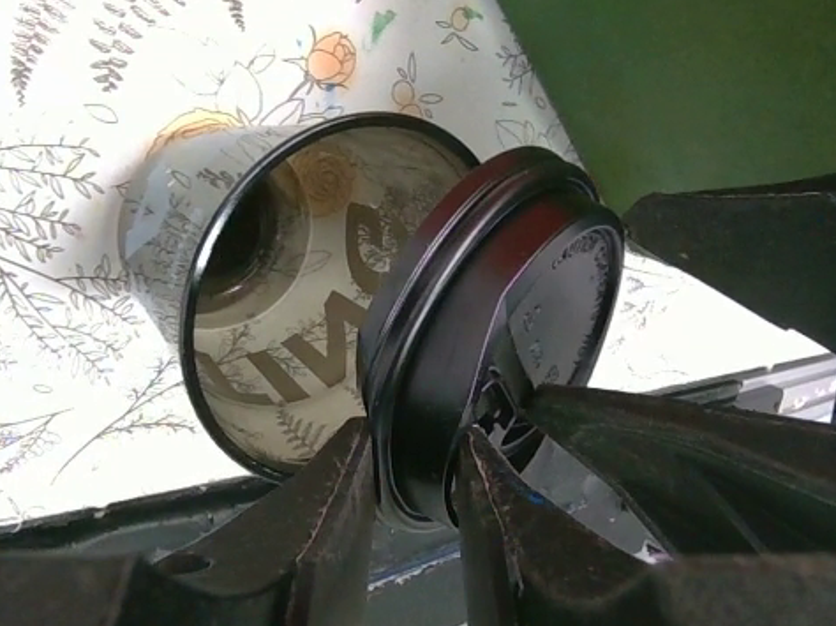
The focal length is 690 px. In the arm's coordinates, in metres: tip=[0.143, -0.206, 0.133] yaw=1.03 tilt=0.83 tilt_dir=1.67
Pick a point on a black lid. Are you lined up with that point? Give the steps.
Black lid: at (492, 305)
Spot straight below the gripper: (188, 299)
Offset right in the picture ≈ 0.002 m
Offset up in the picture ≈ 0.036 m
Picture right, in the arm's axes = (cos(yaw), sin(yaw)) = (cos(1.03), sin(1.03)) = (0.515, 0.857)
Picture up, in the arm's axes = (-sin(yaw), cos(yaw)) = (-0.857, 0.515)
Move = offset right * picture right + offset up * picture up = 0.002 * (0.515, 0.857) + 0.036 * (-0.857, 0.515) = (-0.030, 0.020) m
New position = tip + move = (0.143, -0.206) + (-0.030, 0.020) = (0.113, -0.186) m
Distance to move = sqrt((-0.030)^2 + 0.020^2) = 0.036 m
Lined up (within 0.02 m)? 0.036 >= 0.02, so no
